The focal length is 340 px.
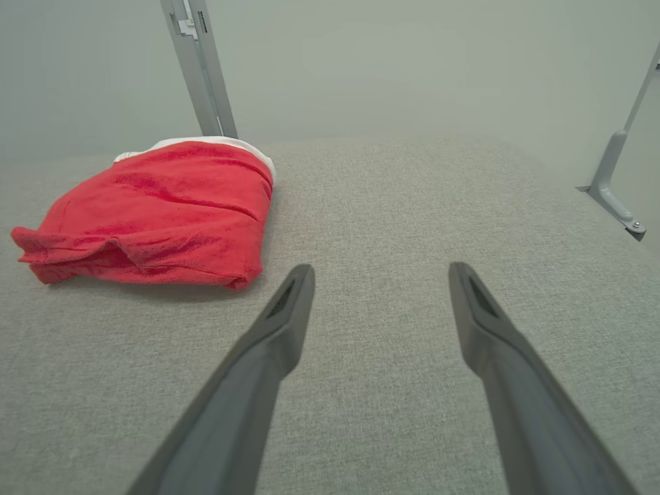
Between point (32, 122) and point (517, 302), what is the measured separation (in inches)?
35.28

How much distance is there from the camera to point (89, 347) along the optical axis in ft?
0.718

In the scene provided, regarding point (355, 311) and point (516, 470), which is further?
point (355, 311)

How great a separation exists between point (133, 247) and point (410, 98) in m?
0.669

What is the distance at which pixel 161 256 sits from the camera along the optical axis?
0.225 metres

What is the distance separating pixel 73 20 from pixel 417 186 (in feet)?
2.204

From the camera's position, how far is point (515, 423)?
0.200ft

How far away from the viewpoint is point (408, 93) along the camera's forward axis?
2.346 ft

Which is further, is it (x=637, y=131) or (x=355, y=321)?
(x=637, y=131)

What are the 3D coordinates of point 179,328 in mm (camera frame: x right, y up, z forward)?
(-94, -51, 224)

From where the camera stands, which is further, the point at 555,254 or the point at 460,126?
the point at 460,126

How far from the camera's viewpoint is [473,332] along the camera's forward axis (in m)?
0.082

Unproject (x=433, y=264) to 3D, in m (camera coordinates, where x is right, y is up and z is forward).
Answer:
(0.080, -0.013, 0.255)

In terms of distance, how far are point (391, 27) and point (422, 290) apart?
60.9 cm

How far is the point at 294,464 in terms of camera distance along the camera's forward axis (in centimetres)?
16.6

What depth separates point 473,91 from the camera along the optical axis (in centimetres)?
71.9

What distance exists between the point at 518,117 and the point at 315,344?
80.9 centimetres

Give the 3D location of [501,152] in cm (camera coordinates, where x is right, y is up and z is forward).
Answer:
(21.6, 11.9, 40.5)

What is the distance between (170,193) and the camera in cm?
26.7

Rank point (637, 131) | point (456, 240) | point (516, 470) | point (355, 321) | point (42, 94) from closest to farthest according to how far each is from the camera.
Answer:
point (516, 470) < point (355, 321) < point (456, 240) < point (42, 94) < point (637, 131)

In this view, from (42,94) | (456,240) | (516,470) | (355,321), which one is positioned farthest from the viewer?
(42,94)

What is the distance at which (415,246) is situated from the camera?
27.1cm

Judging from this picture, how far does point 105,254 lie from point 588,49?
0.955 metres
